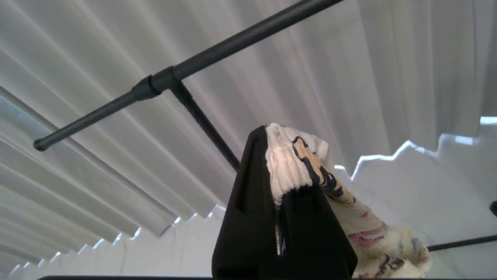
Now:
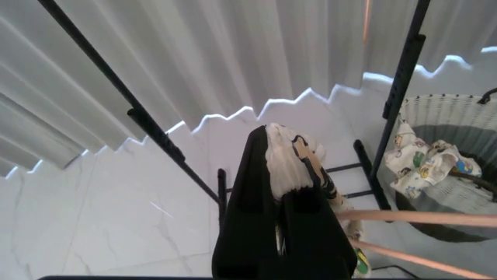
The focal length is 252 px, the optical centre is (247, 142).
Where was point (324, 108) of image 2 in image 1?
[433, 163]
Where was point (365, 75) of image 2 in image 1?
[482, 120]
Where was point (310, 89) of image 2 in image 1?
[409, 142]
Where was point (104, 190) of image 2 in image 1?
[197, 261]
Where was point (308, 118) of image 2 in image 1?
[414, 175]
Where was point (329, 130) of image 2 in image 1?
[447, 189]
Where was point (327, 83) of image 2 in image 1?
[434, 134]
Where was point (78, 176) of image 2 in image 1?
[173, 245]
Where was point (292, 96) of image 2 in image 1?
[389, 150]
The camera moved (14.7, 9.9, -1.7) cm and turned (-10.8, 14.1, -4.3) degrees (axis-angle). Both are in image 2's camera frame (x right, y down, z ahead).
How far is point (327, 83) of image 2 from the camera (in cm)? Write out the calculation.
Match in image 1: (434, 134)
Lens distortion: small
Without the rotation = (434, 134) rotated by (10.8, -14.1, 4.3) degrees = (355, 100)
Parallax in x = 355 - 327 = 28 px
Pixels from centre = 355 - 247 = 108 px
Depth = (focal length * move right - pixels from centre * move ahead) / parallax = (252 * 14.7 - 108 * (-1.7)) / 28 = (3704.4 - (-183.6)) / 28 = 3888 / 28 = 138.9 cm
